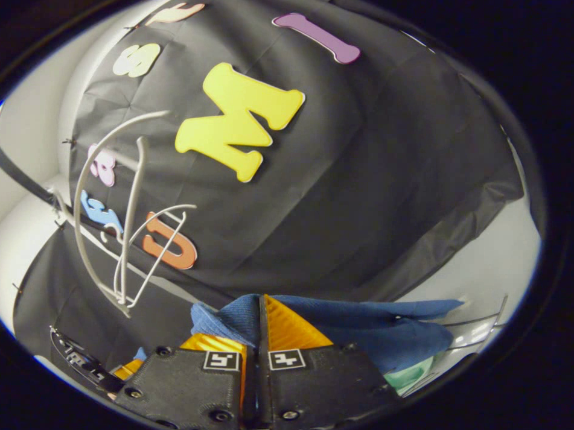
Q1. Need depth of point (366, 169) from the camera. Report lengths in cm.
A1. about 53.8 centimeters

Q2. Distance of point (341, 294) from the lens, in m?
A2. about 0.975 meters

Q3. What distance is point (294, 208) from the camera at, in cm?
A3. about 60.3 centimeters

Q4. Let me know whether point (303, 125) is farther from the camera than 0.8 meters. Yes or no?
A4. no

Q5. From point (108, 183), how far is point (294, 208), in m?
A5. about 0.719 meters

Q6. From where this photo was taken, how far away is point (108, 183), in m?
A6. about 0.495 meters

